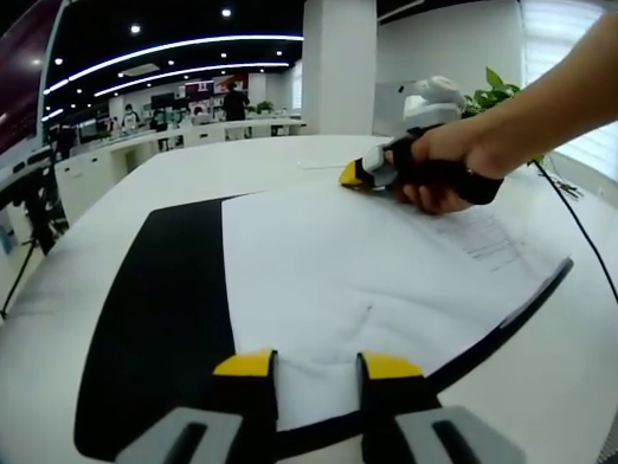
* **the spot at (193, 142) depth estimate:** 196.8 cm
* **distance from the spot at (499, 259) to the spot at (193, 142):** 231.5 cm
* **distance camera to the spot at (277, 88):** 621.9 cm
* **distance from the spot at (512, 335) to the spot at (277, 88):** 746.6 cm
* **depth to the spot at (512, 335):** 11.7 cm
